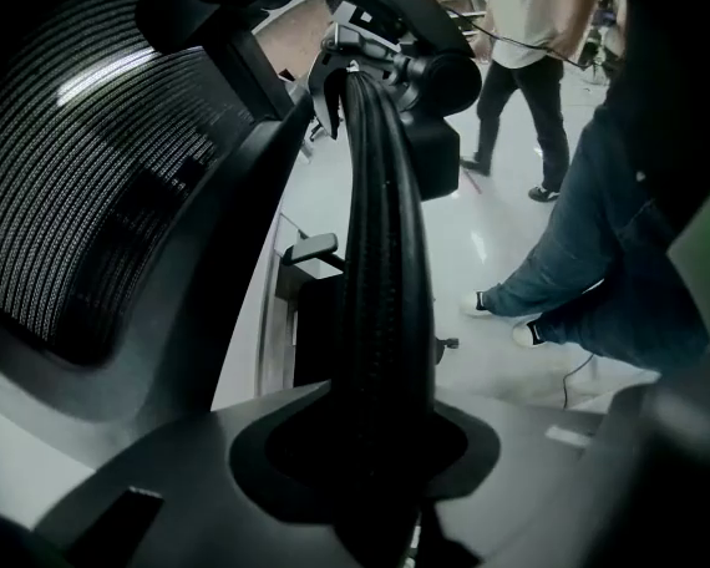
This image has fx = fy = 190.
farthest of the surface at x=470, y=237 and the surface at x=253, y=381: surface at x=470, y=237
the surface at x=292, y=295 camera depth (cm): 111.3
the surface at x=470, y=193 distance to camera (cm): 121.9
